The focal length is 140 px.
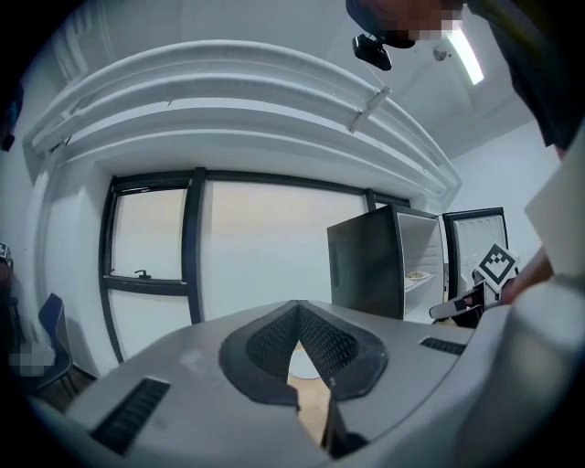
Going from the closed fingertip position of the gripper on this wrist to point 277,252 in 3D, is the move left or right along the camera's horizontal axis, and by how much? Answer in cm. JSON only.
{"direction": "left", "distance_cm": 14.1}

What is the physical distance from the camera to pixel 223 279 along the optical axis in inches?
35.13

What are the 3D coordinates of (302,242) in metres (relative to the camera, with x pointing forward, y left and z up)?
(1.112, -0.058, -0.073)

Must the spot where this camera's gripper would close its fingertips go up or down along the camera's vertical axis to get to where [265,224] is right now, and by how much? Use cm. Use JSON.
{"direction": "up", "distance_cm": 12.5}

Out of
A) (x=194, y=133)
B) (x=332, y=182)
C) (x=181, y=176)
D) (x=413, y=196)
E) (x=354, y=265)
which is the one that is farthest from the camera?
(x=413, y=196)

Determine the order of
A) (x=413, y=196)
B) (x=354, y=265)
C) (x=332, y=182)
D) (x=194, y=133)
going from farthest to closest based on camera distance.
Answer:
(x=413, y=196) > (x=332, y=182) > (x=194, y=133) > (x=354, y=265)

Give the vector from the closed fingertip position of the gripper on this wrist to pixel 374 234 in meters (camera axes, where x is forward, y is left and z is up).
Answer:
(0.270, -0.229, 0.051)

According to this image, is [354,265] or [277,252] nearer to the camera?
[354,265]

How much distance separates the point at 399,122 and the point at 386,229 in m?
1.086

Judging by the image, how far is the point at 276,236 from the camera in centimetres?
106.0

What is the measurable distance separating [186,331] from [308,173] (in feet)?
4.039

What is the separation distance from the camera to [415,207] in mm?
1657

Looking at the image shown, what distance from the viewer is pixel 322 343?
7.7 centimetres

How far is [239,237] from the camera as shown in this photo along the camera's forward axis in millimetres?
976

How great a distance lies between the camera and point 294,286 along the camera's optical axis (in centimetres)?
102.6

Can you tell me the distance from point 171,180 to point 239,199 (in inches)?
22.49

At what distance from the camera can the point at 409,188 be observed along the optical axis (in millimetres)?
1414

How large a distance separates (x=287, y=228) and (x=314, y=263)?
367 mm

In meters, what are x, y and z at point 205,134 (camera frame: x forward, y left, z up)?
(0.708, 0.597, 0.660)

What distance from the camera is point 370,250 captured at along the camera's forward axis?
1.287ft

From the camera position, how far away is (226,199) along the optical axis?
0.996 meters

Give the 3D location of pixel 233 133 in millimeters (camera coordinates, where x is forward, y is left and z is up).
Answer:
(771, 415, 677)

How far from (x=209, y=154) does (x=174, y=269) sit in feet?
2.753

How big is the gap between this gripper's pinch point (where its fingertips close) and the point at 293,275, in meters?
0.970

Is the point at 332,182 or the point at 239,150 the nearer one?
the point at 239,150

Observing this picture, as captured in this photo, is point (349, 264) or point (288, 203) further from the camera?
point (288, 203)

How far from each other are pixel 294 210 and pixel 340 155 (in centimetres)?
60.7
